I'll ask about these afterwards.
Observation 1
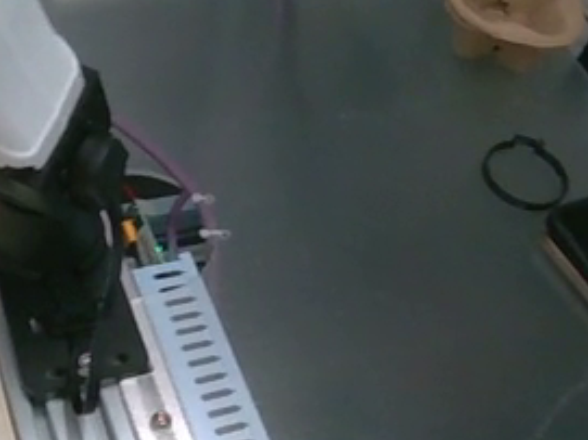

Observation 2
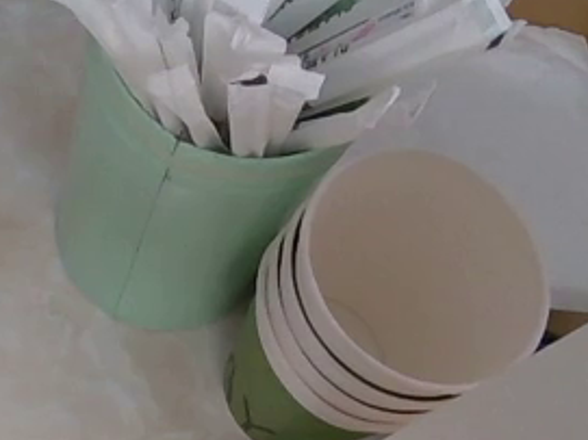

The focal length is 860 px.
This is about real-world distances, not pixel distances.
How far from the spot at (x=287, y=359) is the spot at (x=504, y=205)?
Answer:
3.6 inches
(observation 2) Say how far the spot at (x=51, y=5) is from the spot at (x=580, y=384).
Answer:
15.9 inches
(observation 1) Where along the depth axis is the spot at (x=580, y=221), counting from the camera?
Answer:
23.3 inches
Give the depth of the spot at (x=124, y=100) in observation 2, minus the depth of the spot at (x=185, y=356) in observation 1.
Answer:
-7.8 inches
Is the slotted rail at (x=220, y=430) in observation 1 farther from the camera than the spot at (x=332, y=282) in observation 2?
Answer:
yes
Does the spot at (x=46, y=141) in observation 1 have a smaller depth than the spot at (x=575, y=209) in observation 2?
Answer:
yes
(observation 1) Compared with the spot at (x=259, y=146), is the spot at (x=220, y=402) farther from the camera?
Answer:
no
